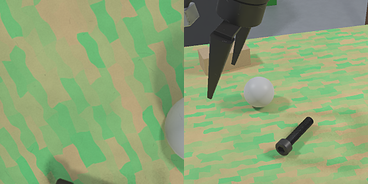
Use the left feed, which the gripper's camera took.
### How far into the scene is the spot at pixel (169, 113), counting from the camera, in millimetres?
That's 183 millimetres.

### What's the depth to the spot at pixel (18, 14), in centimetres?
19.0 centimetres from the camera.

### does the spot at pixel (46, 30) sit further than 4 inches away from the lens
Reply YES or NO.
YES

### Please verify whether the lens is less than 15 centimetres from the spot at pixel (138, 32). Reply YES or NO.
NO

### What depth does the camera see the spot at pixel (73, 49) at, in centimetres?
Around 19.6 centimetres.

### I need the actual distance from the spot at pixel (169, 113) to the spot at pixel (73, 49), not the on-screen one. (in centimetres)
About 9.6 centimetres.

